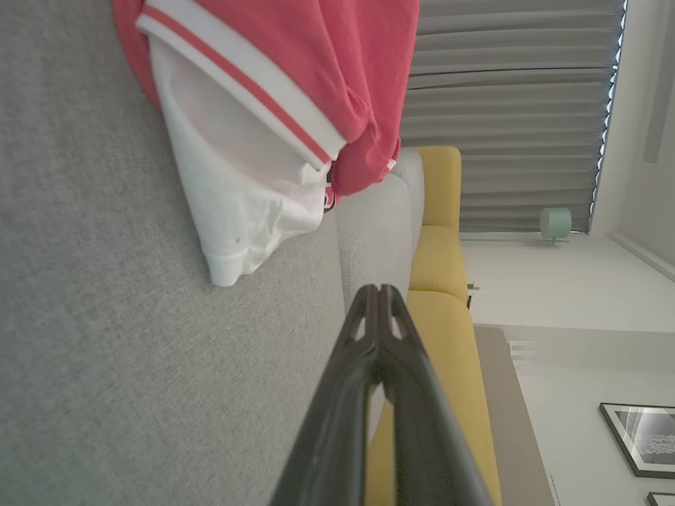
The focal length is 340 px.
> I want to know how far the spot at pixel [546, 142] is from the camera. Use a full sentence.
In camera coordinates, the spot at pixel [546, 142] has a depth of 3.2 meters.
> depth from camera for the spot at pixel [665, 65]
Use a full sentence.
The distance from the camera to the spot at pixel [665, 65] is 2.5 meters.
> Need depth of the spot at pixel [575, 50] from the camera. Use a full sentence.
Looking through the camera, the spot at pixel [575, 50] is about 2.9 meters away.
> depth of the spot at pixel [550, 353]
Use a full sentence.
From the look of it, the spot at pixel [550, 353] is 1.9 meters from the camera.
